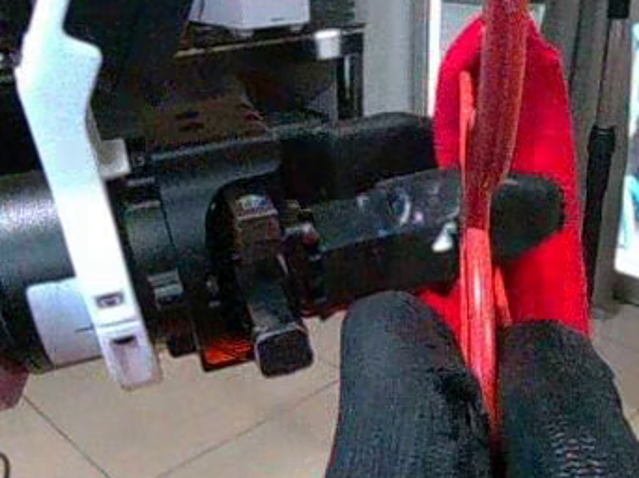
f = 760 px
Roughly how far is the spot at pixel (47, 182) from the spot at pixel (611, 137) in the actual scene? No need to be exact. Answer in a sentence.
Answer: The straight-line distance between the spot at pixel (47, 182) and the spot at pixel (611, 137) is 73 centimeters.
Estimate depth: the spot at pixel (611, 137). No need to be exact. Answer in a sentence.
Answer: From the viewpoint of this photo, the spot at pixel (611, 137) is 80 centimeters away.
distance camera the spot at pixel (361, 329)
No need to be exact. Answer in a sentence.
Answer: In camera coordinates, the spot at pixel (361, 329) has a depth of 9 centimeters.
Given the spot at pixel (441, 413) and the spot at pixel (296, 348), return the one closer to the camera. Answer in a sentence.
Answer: In the comparison between the spot at pixel (441, 413) and the spot at pixel (296, 348), the closer to the camera is the spot at pixel (441, 413).
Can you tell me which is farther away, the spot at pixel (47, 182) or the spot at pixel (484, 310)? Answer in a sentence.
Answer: Checking the spot at pixel (47, 182) against the spot at pixel (484, 310), the farther from the camera turns out to be the spot at pixel (47, 182).
